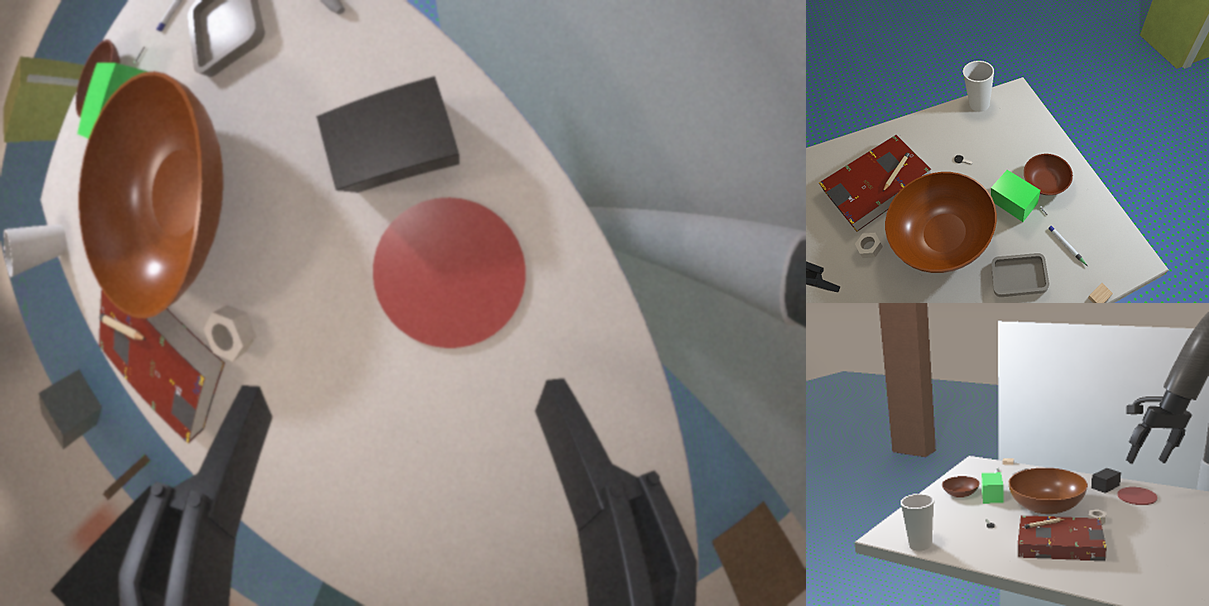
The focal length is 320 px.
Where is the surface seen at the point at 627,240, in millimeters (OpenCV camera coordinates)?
(384, -106, 450)

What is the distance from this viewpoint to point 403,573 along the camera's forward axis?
1.088ft

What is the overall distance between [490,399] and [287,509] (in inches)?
11.54

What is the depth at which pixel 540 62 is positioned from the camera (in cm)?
49.1

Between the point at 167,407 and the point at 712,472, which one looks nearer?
the point at 167,407

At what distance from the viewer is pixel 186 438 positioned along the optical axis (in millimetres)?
277

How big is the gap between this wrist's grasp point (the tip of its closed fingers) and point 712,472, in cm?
214.9

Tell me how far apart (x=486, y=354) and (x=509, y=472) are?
12.0 centimetres

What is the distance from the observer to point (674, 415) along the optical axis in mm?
205

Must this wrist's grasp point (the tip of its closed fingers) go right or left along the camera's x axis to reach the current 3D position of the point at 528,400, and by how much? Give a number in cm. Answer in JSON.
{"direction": "right", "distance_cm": 9.5}

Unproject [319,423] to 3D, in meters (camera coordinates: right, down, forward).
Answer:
(-0.075, 0.107, 0.266)

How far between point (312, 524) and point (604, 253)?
420 millimetres

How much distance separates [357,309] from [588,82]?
0.56m

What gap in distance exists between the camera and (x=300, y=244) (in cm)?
22.1

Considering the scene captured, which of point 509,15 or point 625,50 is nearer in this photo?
point 625,50

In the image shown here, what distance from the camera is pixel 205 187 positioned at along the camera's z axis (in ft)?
0.52

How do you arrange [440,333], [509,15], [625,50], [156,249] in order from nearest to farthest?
[440,333] < [156,249] < [625,50] < [509,15]

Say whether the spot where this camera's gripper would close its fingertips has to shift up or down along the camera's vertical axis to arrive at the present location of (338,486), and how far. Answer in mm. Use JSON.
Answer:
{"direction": "down", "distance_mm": 150}

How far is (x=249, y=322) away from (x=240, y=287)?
1.20 inches

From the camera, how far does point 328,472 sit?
0.934ft

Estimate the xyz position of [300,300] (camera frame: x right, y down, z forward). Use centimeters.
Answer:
(-7.7, -0.1, 23.4)

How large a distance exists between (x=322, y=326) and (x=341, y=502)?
0.21 metres

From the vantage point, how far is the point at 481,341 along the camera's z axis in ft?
0.70

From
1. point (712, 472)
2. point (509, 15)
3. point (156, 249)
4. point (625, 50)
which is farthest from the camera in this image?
point (712, 472)

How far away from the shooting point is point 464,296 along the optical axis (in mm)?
207

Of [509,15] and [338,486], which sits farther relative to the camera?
[509,15]

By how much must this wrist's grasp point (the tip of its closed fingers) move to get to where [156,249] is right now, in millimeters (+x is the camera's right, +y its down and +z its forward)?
(-232, -88, 122)
